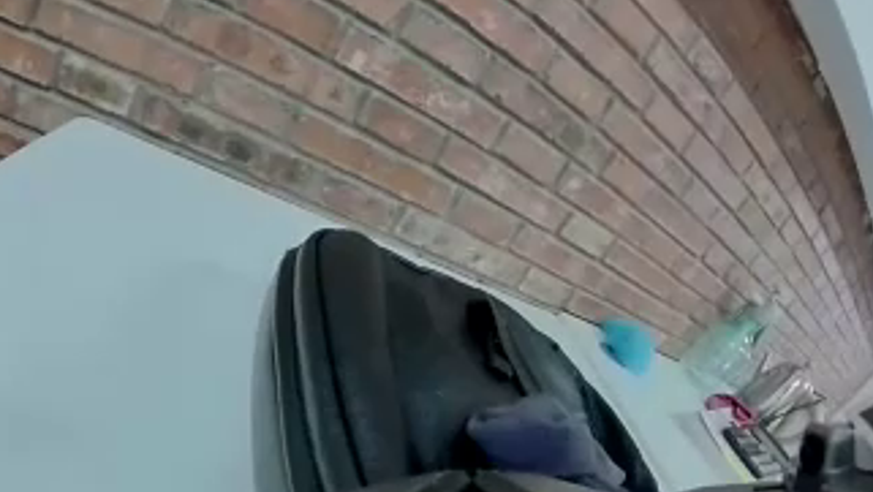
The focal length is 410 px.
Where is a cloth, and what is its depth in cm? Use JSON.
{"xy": [548, 438], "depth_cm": 17.5}
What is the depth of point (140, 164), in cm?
38.6
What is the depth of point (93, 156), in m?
0.35
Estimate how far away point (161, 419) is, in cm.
22.5
